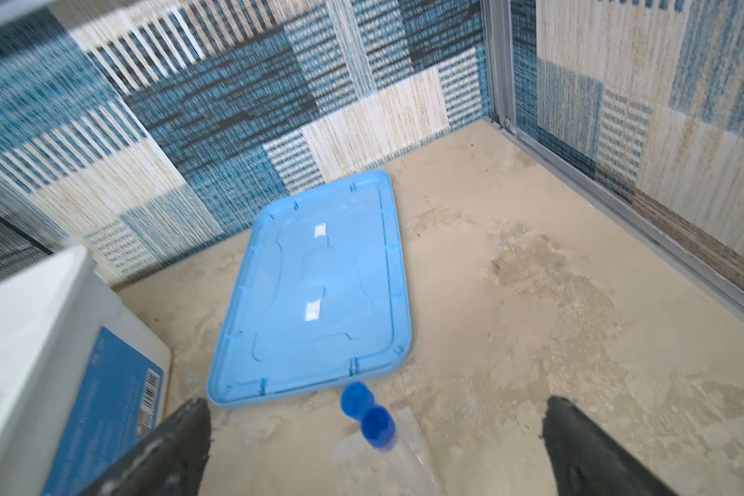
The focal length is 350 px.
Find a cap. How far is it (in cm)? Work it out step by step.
Pixel: (378, 428)
Opposite edges: (368, 409), (390, 448)
Apparent span = √((390 − 368)² + (448 − 409)²) = 45 px
Physical span ≈ 2.1 cm
Depth = focal length × physical span / apparent span = 350 × 2.1 / 45 = 16.3 cm
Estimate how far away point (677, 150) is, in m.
0.36
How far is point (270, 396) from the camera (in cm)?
36.7
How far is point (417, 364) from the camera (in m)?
0.35
